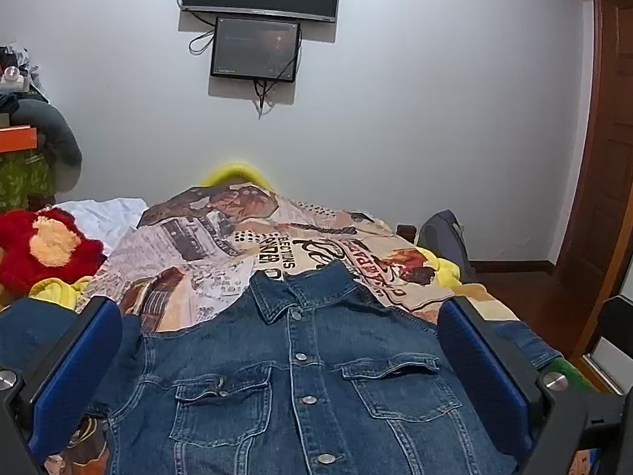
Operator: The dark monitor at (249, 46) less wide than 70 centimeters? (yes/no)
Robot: yes
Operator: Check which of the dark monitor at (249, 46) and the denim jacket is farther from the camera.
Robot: the dark monitor
